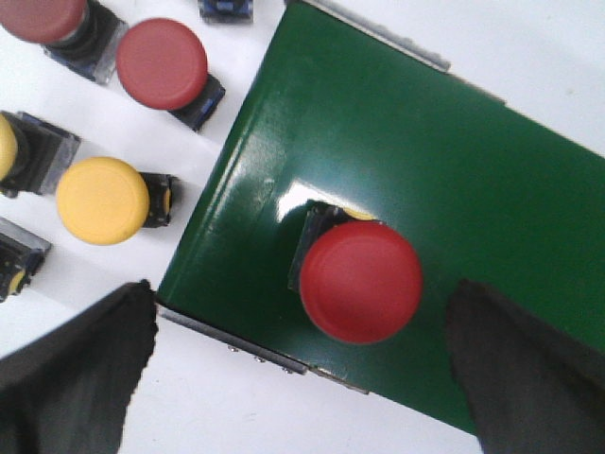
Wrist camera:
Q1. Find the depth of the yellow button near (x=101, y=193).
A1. I'd say 20.1 centimetres.

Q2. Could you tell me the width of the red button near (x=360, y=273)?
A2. Approximately 3.9 centimetres.

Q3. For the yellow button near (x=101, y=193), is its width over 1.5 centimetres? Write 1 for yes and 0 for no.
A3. 1

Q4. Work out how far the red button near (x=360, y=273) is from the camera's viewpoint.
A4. Close to 14.7 centimetres.

